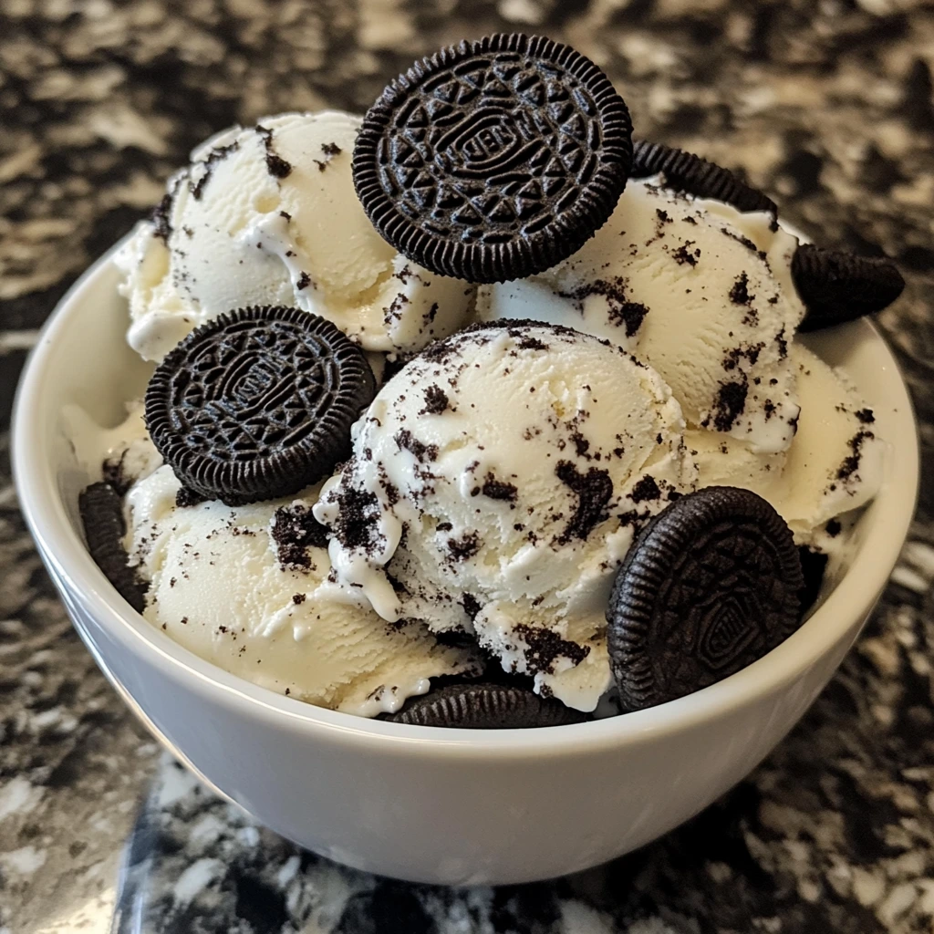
est. length of the crushed oreo crumb @ column 613, row 302 (inches): 0.6
camera proximity the crushed oreo crumb @ column 613, row 302 vs the white ceramic bowl: white ceramic bowl
the ice cream scoop @ column 508, row 495 width, estimated (inches): 2.2
